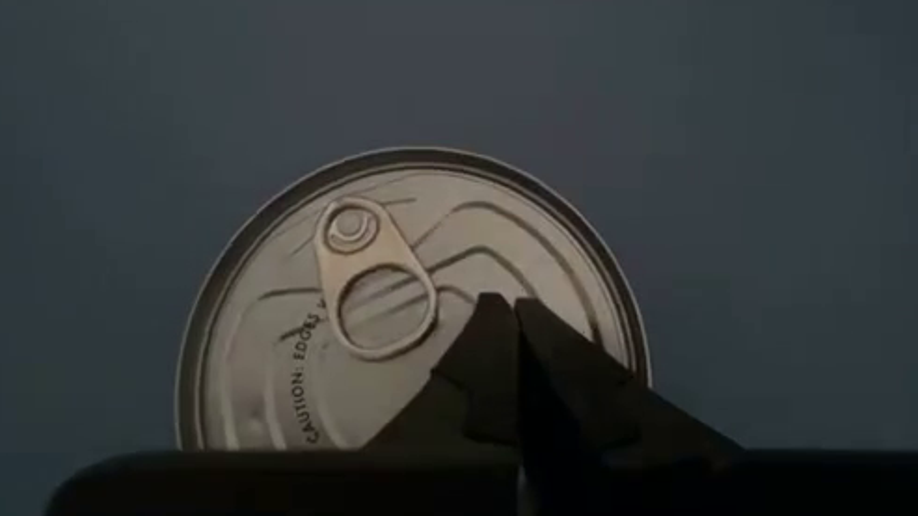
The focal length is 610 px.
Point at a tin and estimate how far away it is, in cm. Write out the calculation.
Position in the image: (349, 276)
Opposite edges: (185, 339), (605, 246)
Size in pixels = √((605 - 185)² + (339 - 246)²) = 430 px
Actual size ≈ 9.7 cm
Depth = focal length × actual size / size in pixels = 610 × 9.7 / 430 = 13.8 cm
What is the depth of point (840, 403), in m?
0.132
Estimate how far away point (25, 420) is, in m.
0.149
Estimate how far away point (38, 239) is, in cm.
16.3
